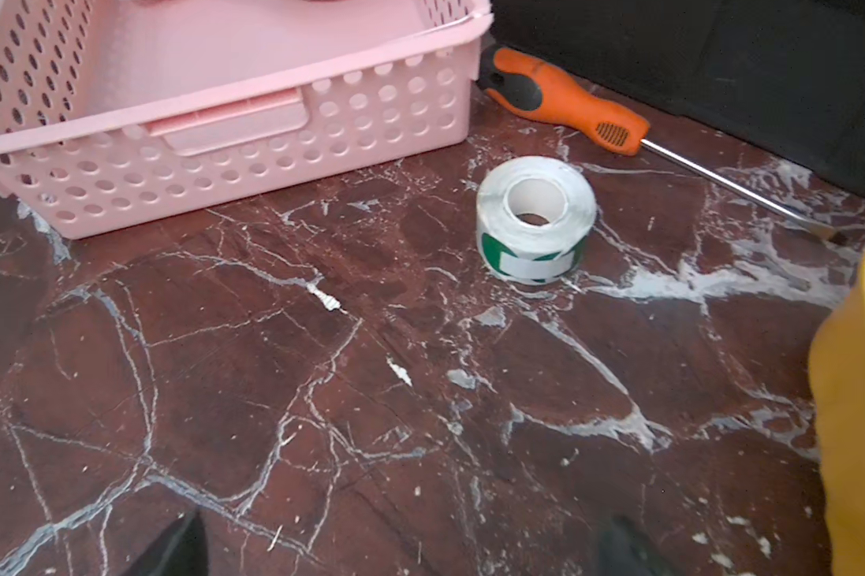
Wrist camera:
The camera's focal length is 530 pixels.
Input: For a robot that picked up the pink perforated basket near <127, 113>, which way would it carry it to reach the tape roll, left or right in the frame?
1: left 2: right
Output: 2: right
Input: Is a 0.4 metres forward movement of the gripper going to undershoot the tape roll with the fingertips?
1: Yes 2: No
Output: 2: No
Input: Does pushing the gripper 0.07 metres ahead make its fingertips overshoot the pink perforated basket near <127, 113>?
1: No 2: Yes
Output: 1: No
